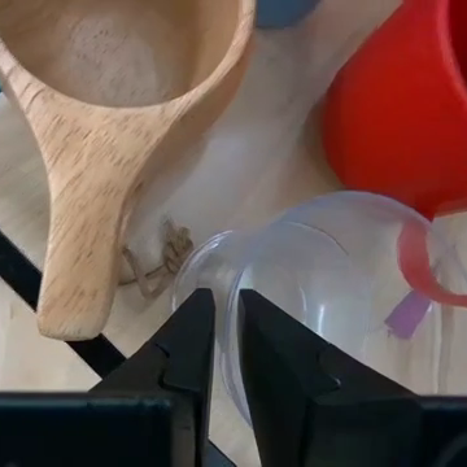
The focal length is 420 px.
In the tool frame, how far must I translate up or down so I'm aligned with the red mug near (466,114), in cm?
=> Move the gripper 4.8 centimeters up.
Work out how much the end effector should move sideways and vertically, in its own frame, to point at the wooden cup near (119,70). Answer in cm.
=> Move 4.2 centimeters left and 6.1 centimeters up.
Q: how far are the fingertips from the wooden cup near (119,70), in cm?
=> 12.2 centimeters.
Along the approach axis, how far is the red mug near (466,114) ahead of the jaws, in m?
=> 0.019 meters or so.
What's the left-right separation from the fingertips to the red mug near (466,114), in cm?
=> About 6.2 centimeters right.
